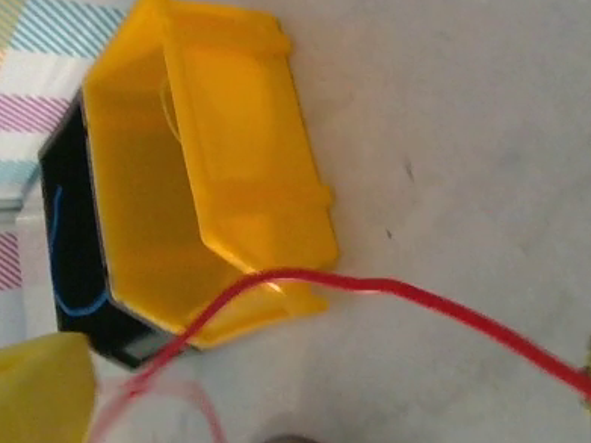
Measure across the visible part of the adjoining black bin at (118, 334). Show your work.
Real size ≈ 17.4 cm
Edges: (44, 147), (127, 366)
Size in pixels = sqrt((127 - 44)^2 + (366 - 147)^2) = 234 px
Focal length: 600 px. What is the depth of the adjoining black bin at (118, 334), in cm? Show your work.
Depth = focal length * real size / size in pixels = 600 * 17.4 / 234 = 44.6 cm
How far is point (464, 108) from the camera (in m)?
0.246
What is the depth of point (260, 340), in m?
0.363
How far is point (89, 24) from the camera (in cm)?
55.4
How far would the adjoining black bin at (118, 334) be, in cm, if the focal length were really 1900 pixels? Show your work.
Depth = focal length * real size / size in pixels = 1900 * 17.4 / 234 = 141.3 cm
